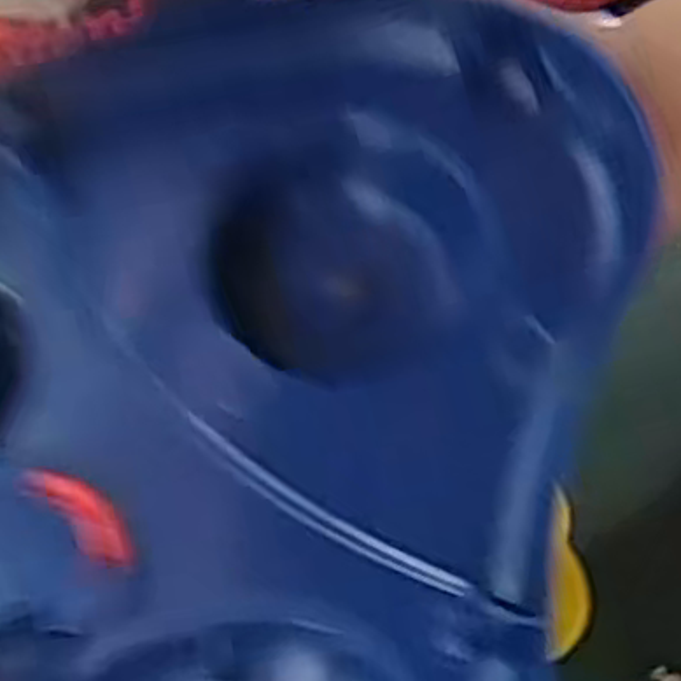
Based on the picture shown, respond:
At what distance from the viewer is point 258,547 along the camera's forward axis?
21.1cm

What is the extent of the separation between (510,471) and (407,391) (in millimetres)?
24

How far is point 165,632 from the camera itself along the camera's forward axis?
0.206m

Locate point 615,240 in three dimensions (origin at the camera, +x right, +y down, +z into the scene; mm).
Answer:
(52, -19, 225)

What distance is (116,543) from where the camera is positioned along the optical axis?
0.693 feet

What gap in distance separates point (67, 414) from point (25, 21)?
27.1 cm

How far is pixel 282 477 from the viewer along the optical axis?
0.216 metres

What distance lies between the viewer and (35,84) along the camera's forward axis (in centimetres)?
23.6

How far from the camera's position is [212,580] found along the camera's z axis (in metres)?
0.209

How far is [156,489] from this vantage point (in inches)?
8.52

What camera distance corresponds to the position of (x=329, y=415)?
0.718 ft

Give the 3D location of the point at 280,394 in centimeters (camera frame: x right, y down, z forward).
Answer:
(-1.1, 1.0, 22.1)

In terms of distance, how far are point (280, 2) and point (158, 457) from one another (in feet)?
0.311

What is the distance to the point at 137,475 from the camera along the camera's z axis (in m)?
0.218

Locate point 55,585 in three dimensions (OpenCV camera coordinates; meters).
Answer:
(-0.051, 0.043, 0.209)
